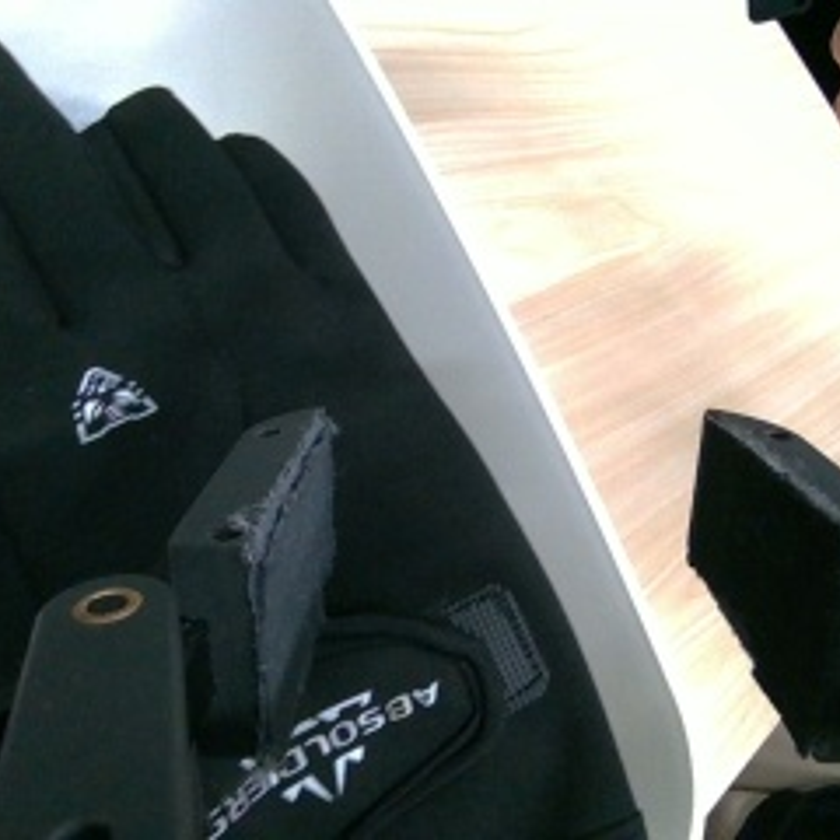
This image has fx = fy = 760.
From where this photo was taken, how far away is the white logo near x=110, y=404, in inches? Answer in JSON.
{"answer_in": 5.6}
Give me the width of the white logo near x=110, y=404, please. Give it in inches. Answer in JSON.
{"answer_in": 0.5}
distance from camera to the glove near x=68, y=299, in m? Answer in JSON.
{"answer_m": 0.145}
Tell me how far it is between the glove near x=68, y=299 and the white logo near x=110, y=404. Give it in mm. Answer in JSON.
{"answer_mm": 23}
